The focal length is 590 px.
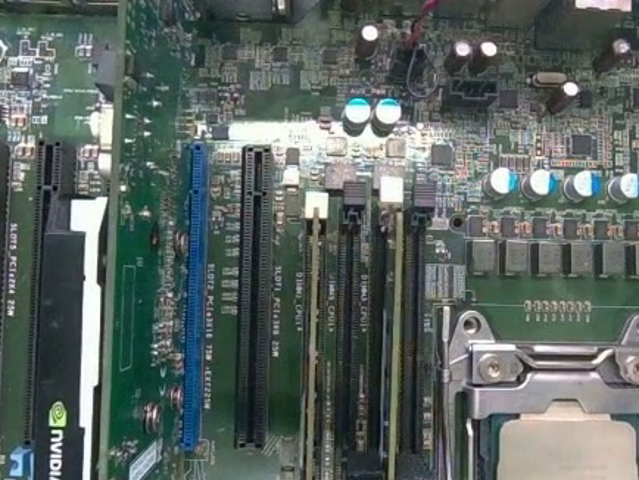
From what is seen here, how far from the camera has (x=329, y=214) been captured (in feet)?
0.593

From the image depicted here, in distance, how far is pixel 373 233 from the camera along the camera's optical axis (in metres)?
0.178

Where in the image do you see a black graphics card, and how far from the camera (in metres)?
(69, 393), 0.111 metres

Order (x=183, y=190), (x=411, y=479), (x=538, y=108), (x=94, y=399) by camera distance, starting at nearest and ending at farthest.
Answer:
1. (x=94, y=399)
2. (x=411, y=479)
3. (x=183, y=190)
4. (x=538, y=108)

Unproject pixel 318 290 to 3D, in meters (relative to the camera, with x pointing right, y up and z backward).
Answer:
(0.000, -0.016, -0.179)

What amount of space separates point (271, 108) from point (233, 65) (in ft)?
0.060

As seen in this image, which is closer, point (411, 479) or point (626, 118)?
point (411, 479)

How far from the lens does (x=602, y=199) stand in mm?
184

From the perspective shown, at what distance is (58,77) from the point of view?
0.611 feet

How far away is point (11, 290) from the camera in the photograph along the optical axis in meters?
0.180

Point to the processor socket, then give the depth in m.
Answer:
(569, 473), 0.170 m

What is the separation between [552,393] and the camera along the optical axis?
0.173 m

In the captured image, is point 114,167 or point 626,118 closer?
point 114,167

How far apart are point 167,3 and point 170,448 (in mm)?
111

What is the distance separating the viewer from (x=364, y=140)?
18.5 centimetres

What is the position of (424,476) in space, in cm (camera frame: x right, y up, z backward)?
(2.5, -5.6, -13.6)

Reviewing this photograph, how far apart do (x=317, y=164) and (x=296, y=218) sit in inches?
0.73

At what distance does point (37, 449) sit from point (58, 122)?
4.34 inches

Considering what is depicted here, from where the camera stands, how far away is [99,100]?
186mm
